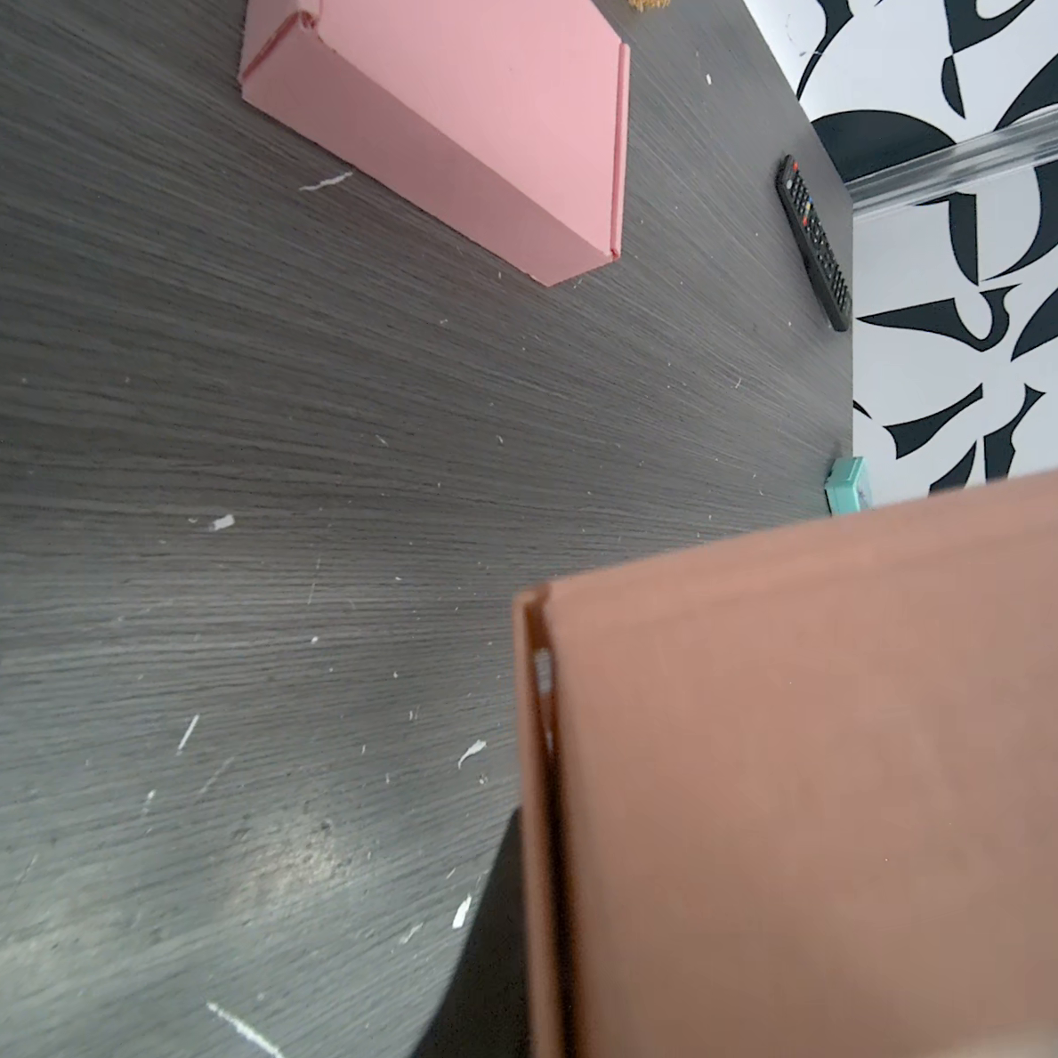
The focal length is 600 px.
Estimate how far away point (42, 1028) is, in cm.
14.7
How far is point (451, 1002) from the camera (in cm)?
5.9
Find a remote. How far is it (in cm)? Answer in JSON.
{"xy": [827, 279], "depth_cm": 60.3}
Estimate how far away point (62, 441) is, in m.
0.153
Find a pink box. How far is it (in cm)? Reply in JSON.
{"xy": [465, 94], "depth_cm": 20.7}
